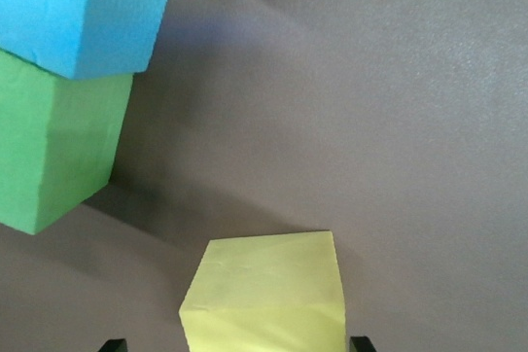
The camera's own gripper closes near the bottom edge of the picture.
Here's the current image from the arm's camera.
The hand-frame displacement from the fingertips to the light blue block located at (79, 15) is 44 millimetres to the left, 121 millimetres up and 40 millimetres back.
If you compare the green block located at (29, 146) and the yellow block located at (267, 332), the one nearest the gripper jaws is the yellow block.
